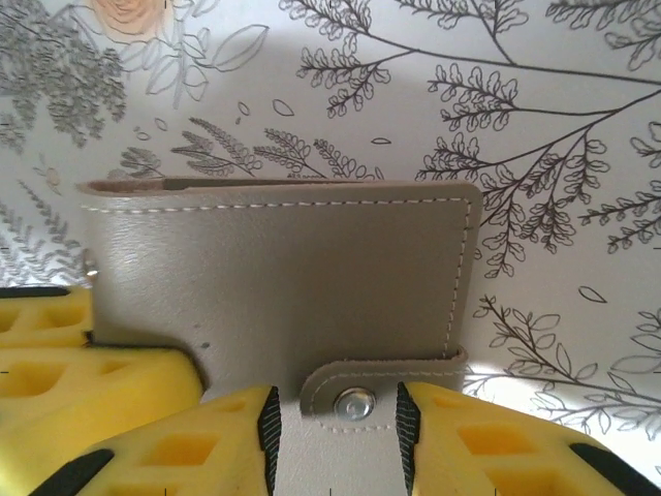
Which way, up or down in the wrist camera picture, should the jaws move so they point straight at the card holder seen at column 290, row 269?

Go up.

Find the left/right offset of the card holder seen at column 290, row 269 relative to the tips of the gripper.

That's 1.0cm to the left.

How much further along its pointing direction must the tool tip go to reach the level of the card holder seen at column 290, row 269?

0.5cm or so.

